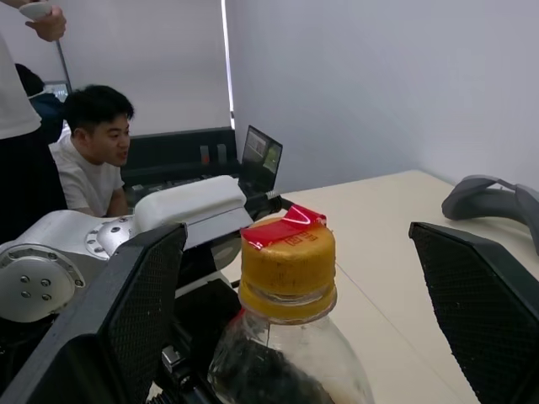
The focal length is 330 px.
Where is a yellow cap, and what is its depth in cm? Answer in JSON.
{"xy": [287, 268], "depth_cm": 9.0}
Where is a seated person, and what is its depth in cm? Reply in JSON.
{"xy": [88, 161], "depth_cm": 98.4}
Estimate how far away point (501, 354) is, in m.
0.065
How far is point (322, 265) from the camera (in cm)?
9.3
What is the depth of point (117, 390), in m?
0.062
